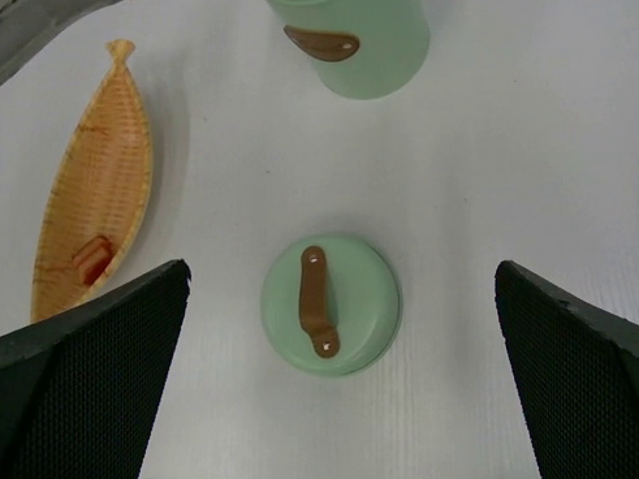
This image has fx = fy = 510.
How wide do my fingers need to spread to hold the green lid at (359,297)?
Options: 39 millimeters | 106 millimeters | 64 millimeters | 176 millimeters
106 millimeters
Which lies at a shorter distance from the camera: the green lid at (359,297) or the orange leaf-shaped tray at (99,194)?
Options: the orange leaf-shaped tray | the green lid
the green lid
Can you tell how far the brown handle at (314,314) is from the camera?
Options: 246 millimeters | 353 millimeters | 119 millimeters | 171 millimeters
353 millimeters
